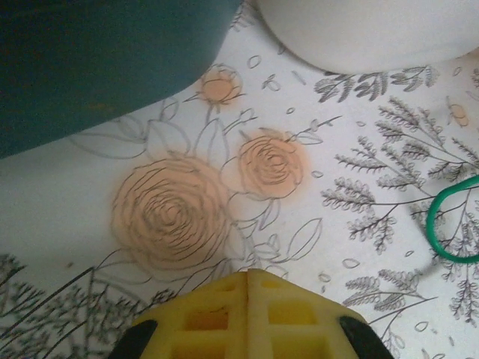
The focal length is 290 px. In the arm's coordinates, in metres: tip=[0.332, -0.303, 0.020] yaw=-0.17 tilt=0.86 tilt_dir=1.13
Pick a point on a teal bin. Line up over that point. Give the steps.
Teal bin: at (84, 63)
Where the gripper would land: (244, 286)
Error right in the image ~ -0.048 m
Error up in the image ~ 0.043 m
Image right, in the arm's axes = (cos(yaw), sin(yaw)) = (cos(-0.17), sin(-0.17)) = (0.986, -0.169)
Image up, in the arm's axes = (-sin(yaw), cos(yaw)) = (0.169, 0.986)
Move = error right * image right + error up * image up = -0.048 * (0.986, -0.169) + 0.043 * (0.169, 0.986) = (-0.040, 0.051) m
New position = tip + move = (0.332, -0.303) + (-0.040, 0.051) = (0.292, -0.252) m
Distance to move = sqrt((-0.040)**2 + 0.051**2) = 0.065 m
Lined up before moving (within 0.02 m)? 0.065 >= 0.02, so no
